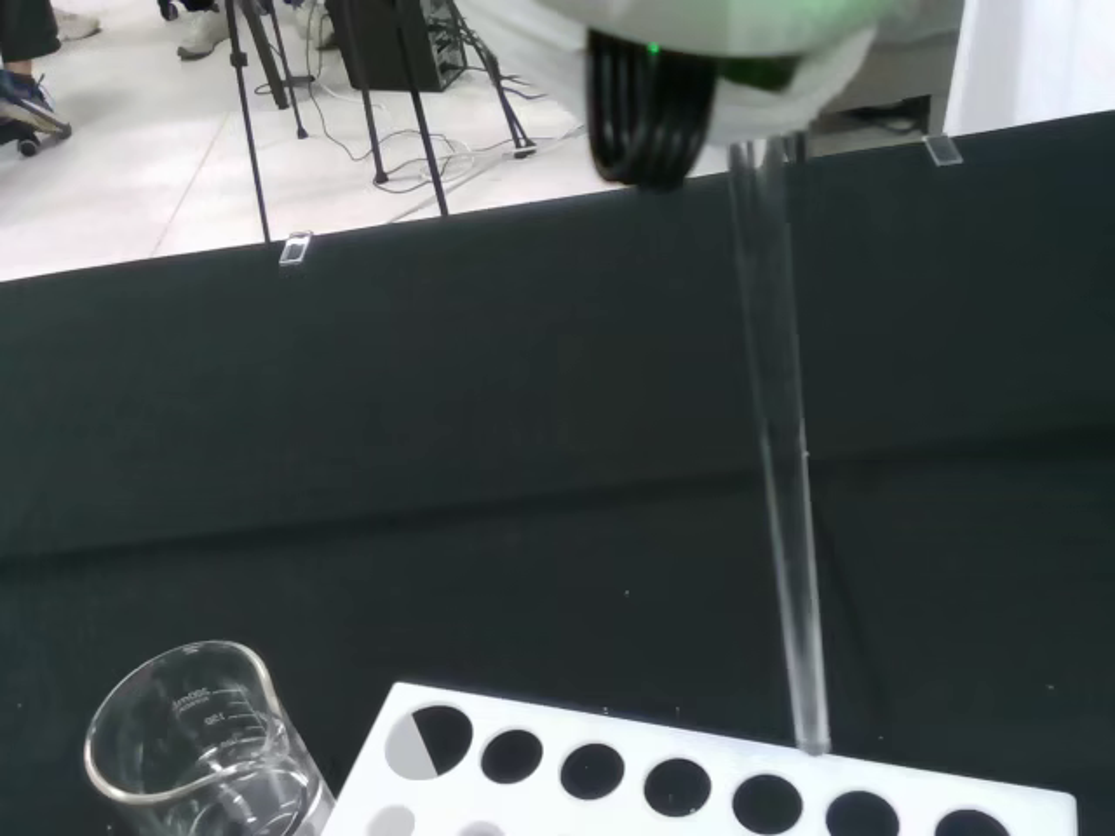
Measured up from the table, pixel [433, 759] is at 7.1 cm.
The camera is 40.4 cm above the table.
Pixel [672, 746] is 9.0 cm above the table.
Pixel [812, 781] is 9.0 cm above the table.
